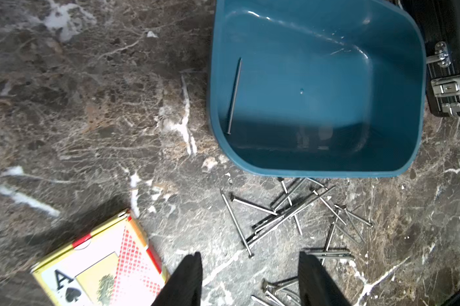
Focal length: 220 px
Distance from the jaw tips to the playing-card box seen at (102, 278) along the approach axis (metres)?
It's 0.044 m.

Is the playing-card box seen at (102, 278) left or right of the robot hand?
Easy: left.

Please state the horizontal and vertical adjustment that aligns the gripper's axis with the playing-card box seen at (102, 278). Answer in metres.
It's 0.114 m to the left and 0.078 m down in the gripper's frame.

